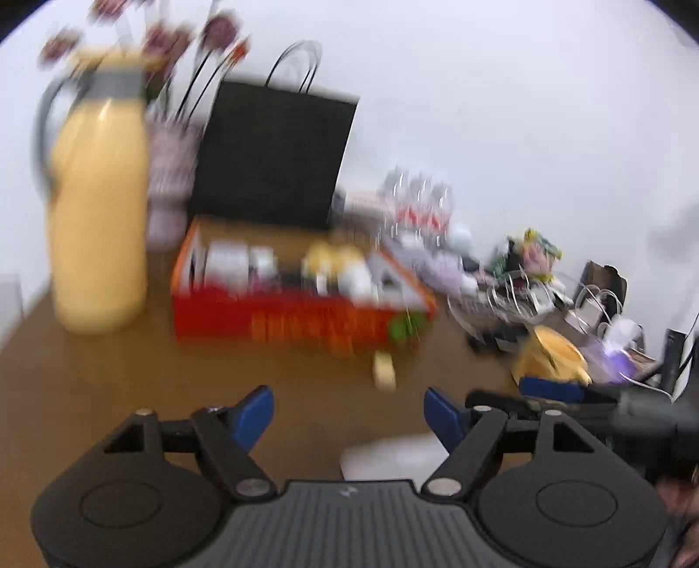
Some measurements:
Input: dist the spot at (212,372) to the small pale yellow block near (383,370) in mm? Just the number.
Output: 186
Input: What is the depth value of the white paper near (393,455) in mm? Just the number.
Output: 263
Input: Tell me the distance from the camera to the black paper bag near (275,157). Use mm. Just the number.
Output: 498
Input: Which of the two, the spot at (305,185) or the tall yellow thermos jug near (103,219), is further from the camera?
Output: spot at (305,185)
